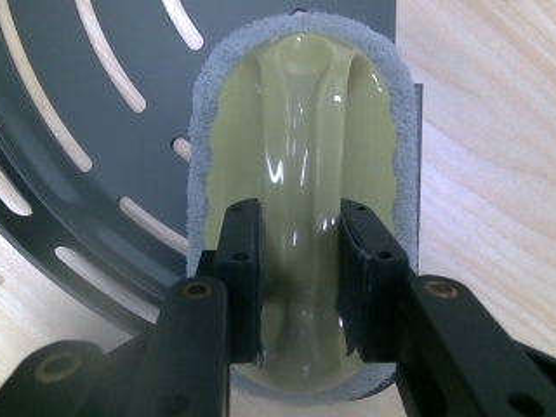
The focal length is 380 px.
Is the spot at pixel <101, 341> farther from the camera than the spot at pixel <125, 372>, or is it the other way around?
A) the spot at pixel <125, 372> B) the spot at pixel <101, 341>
B
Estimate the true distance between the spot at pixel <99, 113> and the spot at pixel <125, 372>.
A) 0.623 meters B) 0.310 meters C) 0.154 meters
C
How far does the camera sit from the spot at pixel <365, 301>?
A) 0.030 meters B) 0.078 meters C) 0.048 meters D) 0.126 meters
B
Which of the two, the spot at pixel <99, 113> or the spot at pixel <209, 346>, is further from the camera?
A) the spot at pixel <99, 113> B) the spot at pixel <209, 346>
A
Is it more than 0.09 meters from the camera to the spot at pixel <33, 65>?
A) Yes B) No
A
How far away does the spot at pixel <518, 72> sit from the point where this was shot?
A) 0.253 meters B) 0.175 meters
B
